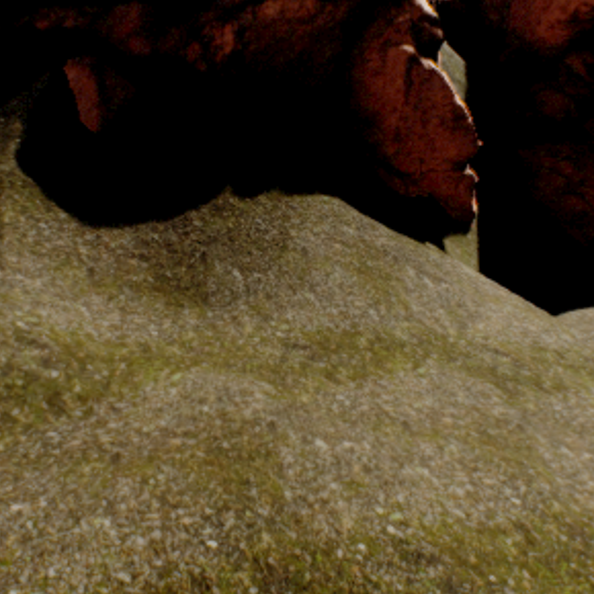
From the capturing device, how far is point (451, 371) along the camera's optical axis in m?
8.41

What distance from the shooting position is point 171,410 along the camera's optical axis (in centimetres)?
676

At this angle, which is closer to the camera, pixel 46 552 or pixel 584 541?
pixel 46 552

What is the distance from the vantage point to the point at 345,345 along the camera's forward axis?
8.44m

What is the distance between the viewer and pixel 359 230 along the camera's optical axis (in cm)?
1029

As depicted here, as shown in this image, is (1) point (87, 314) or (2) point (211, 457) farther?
(1) point (87, 314)

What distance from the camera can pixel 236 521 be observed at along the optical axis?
226 inches

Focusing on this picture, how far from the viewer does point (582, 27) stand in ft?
52.7

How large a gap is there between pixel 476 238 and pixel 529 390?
4205mm

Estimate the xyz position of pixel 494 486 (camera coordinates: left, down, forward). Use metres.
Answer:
(-1.96, 1.84, 6.70)

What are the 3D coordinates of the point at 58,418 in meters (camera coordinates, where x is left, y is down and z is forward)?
(2.36, 1.18, 6.59)

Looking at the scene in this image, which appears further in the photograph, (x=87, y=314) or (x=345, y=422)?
(x=87, y=314)

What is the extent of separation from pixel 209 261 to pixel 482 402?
3986 millimetres

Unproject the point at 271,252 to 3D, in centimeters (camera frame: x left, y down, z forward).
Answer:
(37, -67, 940)

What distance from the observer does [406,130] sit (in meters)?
11.5

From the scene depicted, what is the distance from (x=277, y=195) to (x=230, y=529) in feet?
18.9

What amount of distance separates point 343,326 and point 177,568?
13.7 feet

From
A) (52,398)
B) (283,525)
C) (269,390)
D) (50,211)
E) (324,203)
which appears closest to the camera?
(283,525)

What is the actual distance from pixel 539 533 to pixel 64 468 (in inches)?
173

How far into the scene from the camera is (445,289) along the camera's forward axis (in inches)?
397

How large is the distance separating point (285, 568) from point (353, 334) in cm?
371

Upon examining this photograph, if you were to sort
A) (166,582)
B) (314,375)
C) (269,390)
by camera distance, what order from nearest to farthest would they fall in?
(166,582), (269,390), (314,375)

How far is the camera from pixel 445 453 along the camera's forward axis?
22.7 ft
